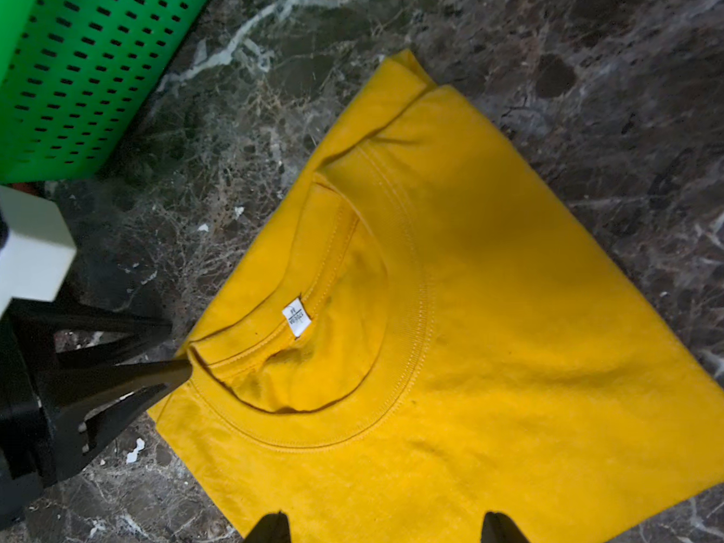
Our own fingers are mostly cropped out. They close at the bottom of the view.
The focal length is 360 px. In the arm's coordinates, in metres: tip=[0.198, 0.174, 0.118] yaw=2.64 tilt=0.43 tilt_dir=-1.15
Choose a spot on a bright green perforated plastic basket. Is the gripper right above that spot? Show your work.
Bright green perforated plastic basket: pixel (58, 59)
Going straight down, the gripper lands at: (448, 385)
Offset right in the picture ≈ -0.176 m
Offset up in the picture ≈ 0.143 m
Picture right, in the arm's axes = (cos(yaw), sin(yaw)) = (cos(2.64), sin(2.64)) = (-0.877, 0.481)
Picture up, in the arm's axes = (-sin(yaw), cos(yaw)) = (-0.481, -0.877)
Move = offset right * picture right + offset up * picture up = -0.176 * (-0.877, 0.481) + 0.143 * (-0.481, -0.877) = (0.086, -0.210) m
New position = tip + move = (0.198, 0.174) + (0.086, -0.210) = (0.284, -0.036) m
Distance to move = sqrt(0.086^2 + (-0.210)^2) = 0.227 m
Lined up (within 0.02 m)? 0.227 >= 0.02, so no
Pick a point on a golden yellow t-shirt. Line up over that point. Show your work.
Golden yellow t-shirt: pixel (484, 379)
Going straight down, the gripper lands at: (448, 385)
Offset right in the picture ≈ 0.017 m
Offset up in the picture ≈ 0.005 m
Picture right, in the arm's axes = (cos(yaw), sin(yaw)) = (cos(2.64), sin(2.64)) = (-0.877, 0.481)
Picture up, in the arm's axes = (-sin(yaw), cos(yaw)) = (-0.481, -0.877)
Move = offset right * picture right + offset up * picture up = 0.017 * (-0.877, 0.481) + 0.005 * (-0.481, -0.877) = (-0.017, 0.004) m
New position = tip + move = (0.198, 0.174) + (-0.017, 0.004) = (0.181, 0.178) m
Distance to move = sqrt((-0.017)^2 + 0.004^2) = 0.017 m
Lined up before moving (within 0.02 m)? 0.017 < 0.02, so yes
